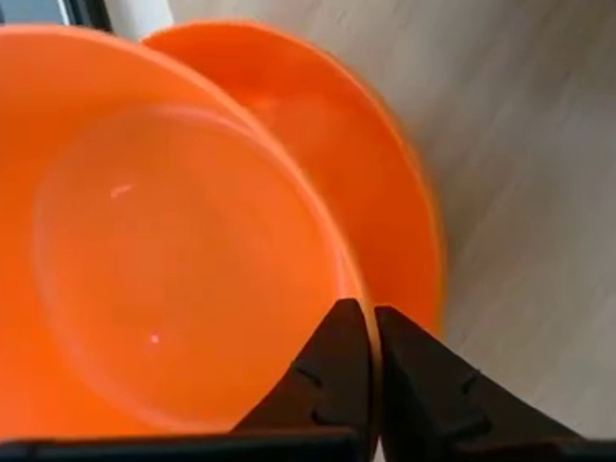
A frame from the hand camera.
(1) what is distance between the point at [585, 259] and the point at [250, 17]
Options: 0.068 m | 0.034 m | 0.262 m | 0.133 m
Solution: 0.133 m
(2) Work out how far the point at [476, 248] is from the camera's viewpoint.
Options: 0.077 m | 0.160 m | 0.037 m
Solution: 0.160 m
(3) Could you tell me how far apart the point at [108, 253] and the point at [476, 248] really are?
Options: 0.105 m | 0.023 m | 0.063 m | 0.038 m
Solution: 0.105 m
